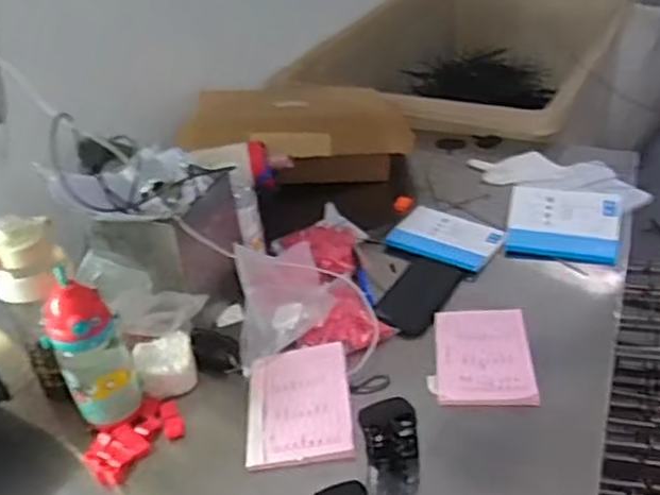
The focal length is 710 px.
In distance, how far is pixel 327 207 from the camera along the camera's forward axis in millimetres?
1268

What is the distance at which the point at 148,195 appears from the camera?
0.97 metres

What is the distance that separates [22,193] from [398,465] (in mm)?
677

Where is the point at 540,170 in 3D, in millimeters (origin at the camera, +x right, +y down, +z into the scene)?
(400, -147, 1334)

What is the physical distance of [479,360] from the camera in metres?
0.93

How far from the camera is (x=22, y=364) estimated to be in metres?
0.89

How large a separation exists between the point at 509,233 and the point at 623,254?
180 mm

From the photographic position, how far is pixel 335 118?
136.0 cm

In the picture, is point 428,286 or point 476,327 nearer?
point 476,327

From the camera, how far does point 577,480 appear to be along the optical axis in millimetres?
1479

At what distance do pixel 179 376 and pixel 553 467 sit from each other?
919mm

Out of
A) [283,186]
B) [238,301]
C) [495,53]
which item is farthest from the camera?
[495,53]

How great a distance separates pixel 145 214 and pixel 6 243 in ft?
0.59

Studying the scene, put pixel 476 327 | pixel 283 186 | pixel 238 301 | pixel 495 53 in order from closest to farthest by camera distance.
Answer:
pixel 476 327 → pixel 238 301 → pixel 283 186 → pixel 495 53

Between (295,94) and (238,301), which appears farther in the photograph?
(295,94)

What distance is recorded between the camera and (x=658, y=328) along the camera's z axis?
1.42 metres

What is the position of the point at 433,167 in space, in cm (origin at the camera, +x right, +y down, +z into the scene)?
(20.0, -15.6, 137.4)

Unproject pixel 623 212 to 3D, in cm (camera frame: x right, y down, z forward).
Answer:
(48.4, -5.7, 115.3)

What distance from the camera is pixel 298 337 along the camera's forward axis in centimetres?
96.0

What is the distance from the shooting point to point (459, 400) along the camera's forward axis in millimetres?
886

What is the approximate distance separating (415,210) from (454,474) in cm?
60.9

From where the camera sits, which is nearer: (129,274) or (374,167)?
(129,274)

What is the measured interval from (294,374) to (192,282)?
24.1 cm
